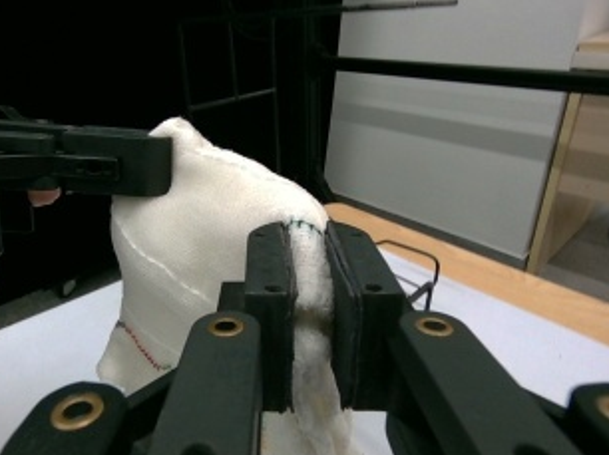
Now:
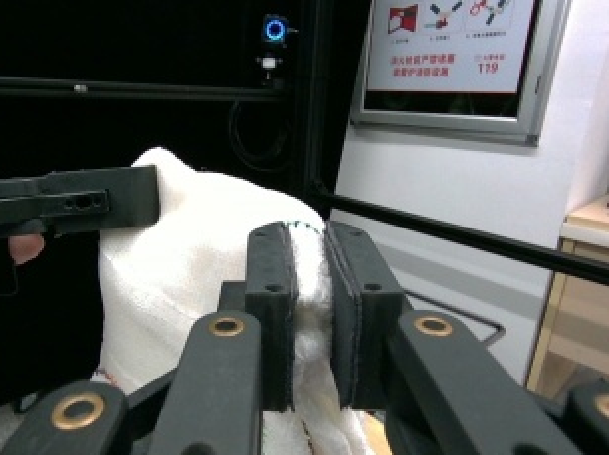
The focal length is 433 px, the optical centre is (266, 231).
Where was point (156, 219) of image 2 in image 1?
moved
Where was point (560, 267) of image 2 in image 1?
[571, 87]
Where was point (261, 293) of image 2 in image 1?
on the gripper
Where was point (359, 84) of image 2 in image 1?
out of view
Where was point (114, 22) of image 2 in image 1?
out of view
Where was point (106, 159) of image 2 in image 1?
[100, 37]
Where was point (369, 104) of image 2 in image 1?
out of view
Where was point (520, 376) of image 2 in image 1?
[529, 220]
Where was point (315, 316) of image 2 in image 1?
moved
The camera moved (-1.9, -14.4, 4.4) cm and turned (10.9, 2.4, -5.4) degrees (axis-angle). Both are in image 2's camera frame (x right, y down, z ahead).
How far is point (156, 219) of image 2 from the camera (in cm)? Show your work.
Match in image 1: it moved, so can't triangulate
Estimated depth ≈ 17.6 cm
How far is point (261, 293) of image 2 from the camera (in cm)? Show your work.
Match in image 1: it moves with the camera, so can't triangulate
Estimated depth ≈ 7.6 cm
